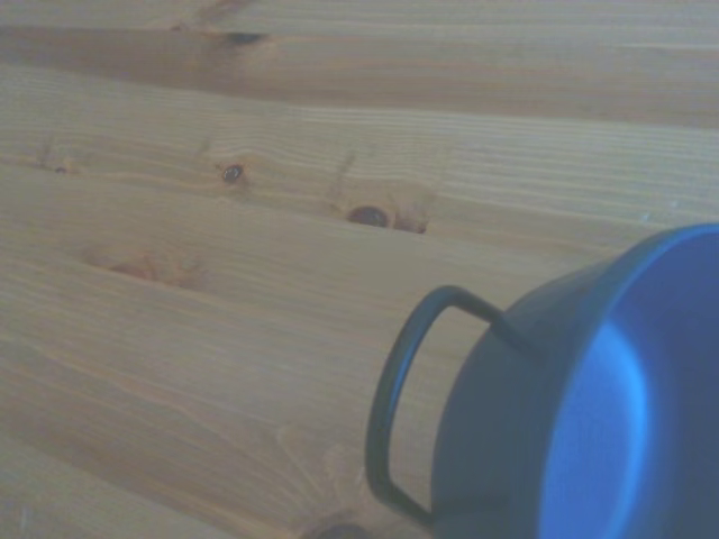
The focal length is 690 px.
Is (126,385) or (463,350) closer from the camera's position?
(463,350)

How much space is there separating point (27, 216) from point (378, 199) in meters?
0.21

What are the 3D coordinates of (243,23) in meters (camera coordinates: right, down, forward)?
(-0.061, -0.135, 0.373)

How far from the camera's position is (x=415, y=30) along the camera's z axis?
1.074ft

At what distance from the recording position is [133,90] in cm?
38.7

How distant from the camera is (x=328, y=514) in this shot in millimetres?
262

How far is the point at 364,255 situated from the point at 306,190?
0.05 metres

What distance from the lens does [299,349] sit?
0.29m

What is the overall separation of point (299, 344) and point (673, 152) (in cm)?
16.5

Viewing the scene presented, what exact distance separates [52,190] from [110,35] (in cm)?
10.2

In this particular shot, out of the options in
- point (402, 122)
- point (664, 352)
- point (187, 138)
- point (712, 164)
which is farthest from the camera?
point (187, 138)

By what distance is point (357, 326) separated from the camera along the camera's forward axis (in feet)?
0.94

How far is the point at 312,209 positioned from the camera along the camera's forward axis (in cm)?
31.4

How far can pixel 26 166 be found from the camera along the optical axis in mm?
399

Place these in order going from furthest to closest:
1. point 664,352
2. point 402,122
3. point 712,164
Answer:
point 402,122 → point 712,164 → point 664,352

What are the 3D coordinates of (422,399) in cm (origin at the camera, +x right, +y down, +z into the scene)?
(2.5, 4.8, 26.4)

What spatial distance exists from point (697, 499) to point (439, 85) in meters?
0.19

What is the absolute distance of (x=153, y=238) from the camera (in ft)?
1.13

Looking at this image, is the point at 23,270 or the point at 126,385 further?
the point at 23,270

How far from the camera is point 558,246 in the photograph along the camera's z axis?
0.869 ft

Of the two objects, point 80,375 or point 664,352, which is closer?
point 664,352

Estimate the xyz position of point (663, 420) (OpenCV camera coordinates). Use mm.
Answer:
(98, 47, 223)

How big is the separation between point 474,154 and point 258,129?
11.2 cm
